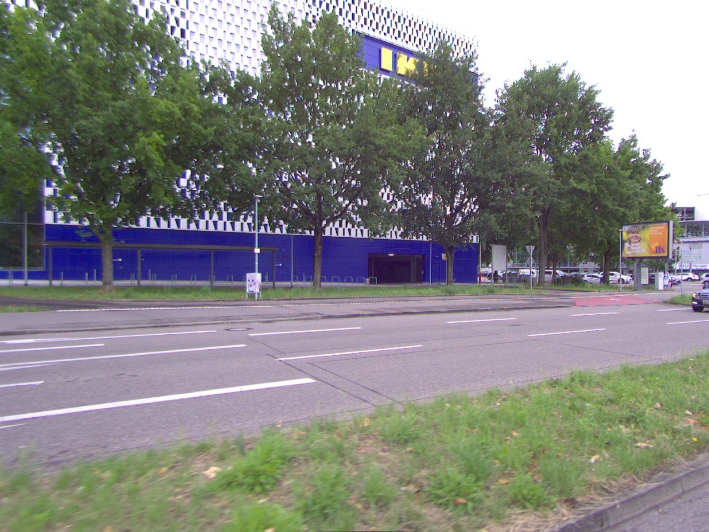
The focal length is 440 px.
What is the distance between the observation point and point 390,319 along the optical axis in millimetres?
13179

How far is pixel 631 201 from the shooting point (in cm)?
3843

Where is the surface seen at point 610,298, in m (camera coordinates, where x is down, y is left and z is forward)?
(1.78, -14.80, 24.66)

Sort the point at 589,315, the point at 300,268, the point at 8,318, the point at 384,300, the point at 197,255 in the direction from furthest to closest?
the point at 300,268 > the point at 197,255 > the point at 384,300 > the point at 589,315 > the point at 8,318

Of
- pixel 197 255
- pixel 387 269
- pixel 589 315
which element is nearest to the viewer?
pixel 589 315

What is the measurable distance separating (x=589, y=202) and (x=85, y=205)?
36266mm

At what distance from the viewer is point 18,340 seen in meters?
9.57

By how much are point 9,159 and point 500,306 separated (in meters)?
20.4

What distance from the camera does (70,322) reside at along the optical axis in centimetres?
1213

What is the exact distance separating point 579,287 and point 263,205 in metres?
24.4

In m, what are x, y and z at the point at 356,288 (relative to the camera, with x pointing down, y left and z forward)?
(1.38, -0.11, 27.53)

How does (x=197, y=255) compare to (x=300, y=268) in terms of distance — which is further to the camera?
(x=300, y=268)

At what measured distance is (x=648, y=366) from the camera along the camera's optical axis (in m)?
5.54

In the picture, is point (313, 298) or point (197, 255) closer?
point (313, 298)

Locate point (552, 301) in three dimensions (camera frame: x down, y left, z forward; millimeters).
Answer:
(1677, -9796, 21163)

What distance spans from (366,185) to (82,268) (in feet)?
71.5

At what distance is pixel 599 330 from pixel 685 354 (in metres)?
4.10

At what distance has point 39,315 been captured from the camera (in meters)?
13.0

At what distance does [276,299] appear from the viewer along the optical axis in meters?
19.6

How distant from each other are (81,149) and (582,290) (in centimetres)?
2994

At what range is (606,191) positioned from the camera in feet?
122

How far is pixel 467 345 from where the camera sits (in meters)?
8.16

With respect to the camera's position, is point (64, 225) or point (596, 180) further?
point (596, 180)
